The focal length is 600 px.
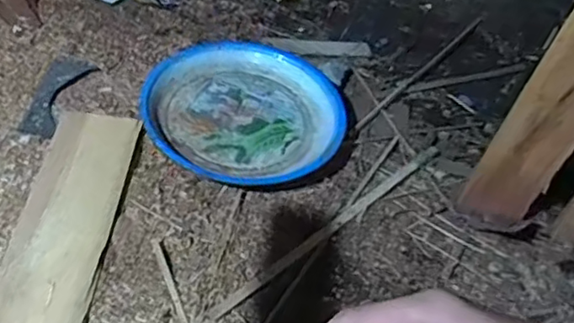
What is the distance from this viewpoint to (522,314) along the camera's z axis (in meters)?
1.014

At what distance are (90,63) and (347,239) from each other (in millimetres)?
638

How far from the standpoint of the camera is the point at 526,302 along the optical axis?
1022 mm

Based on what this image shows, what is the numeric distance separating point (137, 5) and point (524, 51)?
35.46 inches

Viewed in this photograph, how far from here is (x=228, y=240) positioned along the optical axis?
100.5cm

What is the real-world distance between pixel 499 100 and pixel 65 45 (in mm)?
949

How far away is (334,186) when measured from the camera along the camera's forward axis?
1.117 metres

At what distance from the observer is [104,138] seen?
0.552 meters

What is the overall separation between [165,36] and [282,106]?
0.327 m

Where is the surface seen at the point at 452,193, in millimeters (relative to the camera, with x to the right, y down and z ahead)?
(296, 60, 1153)

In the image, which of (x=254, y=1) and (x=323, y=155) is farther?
(x=254, y=1)

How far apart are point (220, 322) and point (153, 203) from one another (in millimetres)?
245

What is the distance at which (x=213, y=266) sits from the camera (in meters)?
0.966

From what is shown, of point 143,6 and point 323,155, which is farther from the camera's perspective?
point 143,6

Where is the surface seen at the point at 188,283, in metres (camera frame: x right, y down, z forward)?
(-0.158, 0.195, 0.938)

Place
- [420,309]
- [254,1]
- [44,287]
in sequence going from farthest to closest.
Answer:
[254,1], [44,287], [420,309]

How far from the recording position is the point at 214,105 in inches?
47.45

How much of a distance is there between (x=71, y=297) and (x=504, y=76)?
121.1 centimetres

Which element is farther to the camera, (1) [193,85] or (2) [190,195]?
(1) [193,85]

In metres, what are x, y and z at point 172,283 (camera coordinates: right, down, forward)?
(-0.183, 0.196, 0.937)

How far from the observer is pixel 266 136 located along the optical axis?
46.13 inches

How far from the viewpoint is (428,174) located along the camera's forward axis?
1175 millimetres

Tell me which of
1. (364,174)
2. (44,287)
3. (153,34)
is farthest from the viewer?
(153,34)
